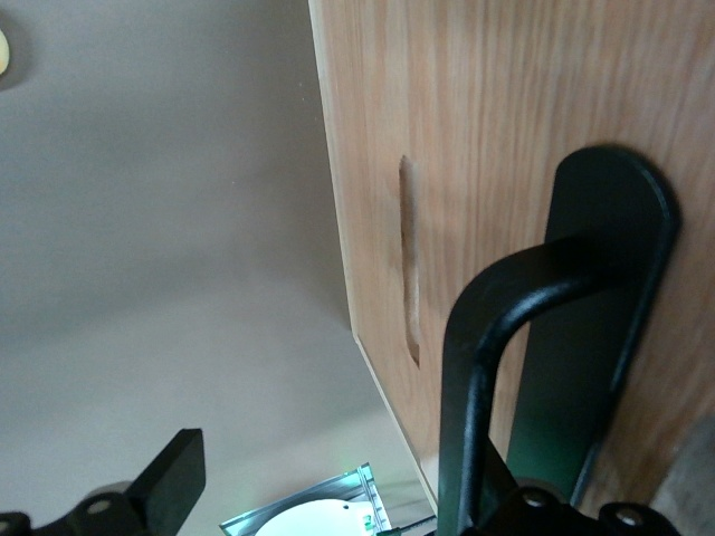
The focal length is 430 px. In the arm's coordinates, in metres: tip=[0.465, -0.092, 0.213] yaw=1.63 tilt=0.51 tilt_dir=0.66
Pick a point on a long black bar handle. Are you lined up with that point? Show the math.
Long black bar handle: at (493, 306)
Spot straight below the gripper: (259, 198)
Gap right in the picture ≈ 0.027 m
Gap up in the picture ≈ 0.079 m (measured parallel to the ground, though from here the point appears below the landing spot)
Picture right, in the arm's axes = (cos(yaw), sin(yaw)) = (cos(1.63), sin(1.63)) = (-0.059, 0.998)
Picture up, in the arm's axes = (-sin(yaw), cos(yaw)) = (-0.998, -0.059)
Move = gap right · picture right + gap up · picture up = 0.027 · (-0.059, 0.998) + 0.079 · (-0.998, -0.059) = (-0.080, 0.022) m
Goal = tip + move = (0.465, -0.092) + (-0.080, 0.022) = (0.385, -0.070) m
Distance to move = √((-0.080)² + 0.022²) = 0.083 m
Lined up (within 0.02 m)? 0.083 ≥ 0.02, so no
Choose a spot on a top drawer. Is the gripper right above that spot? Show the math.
Top drawer: at (502, 145)
Spot straight below the gripper: (259, 198)
Gap right in the picture ≈ 0.054 m
Gap up in the picture ≈ 0.097 m
Picture right, in the arm's axes = (cos(yaw), sin(yaw)) = (cos(1.63), sin(1.63)) = (-0.059, 0.998)
Picture up, in the arm's axes = (-sin(yaw), cos(yaw)) = (-0.998, -0.059)
Move = gap right · picture right + gap up · picture up = 0.054 · (-0.059, 0.998) + 0.097 · (-0.998, -0.059) = (-0.100, 0.048) m
Goal = tip + move = (0.465, -0.092) + (-0.100, 0.048) = (0.365, -0.044) m
Distance to move = √((-0.100)² + 0.048²) = 0.111 m
Lined up (within 0.02 m)? 0.111 ≥ 0.02, so no
